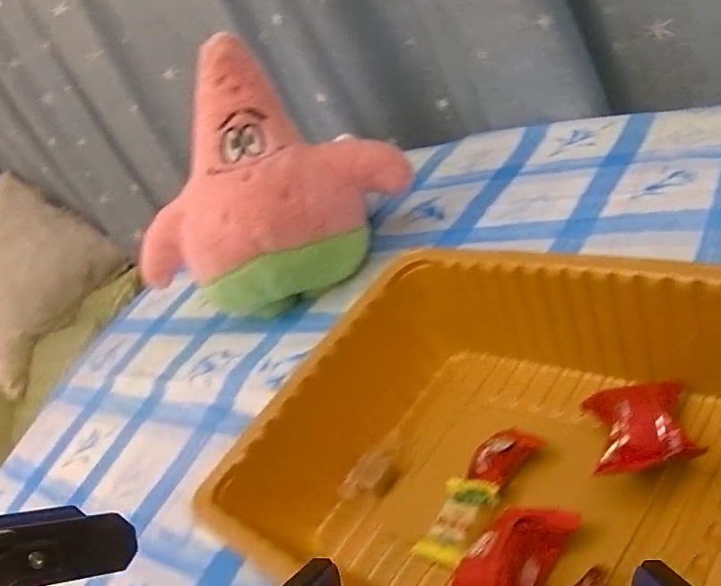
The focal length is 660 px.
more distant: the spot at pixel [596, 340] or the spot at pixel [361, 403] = the spot at pixel [361, 403]
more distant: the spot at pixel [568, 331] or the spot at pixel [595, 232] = the spot at pixel [595, 232]
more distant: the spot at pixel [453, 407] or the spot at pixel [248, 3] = the spot at pixel [248, 3]
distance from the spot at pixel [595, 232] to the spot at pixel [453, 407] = 185 mm
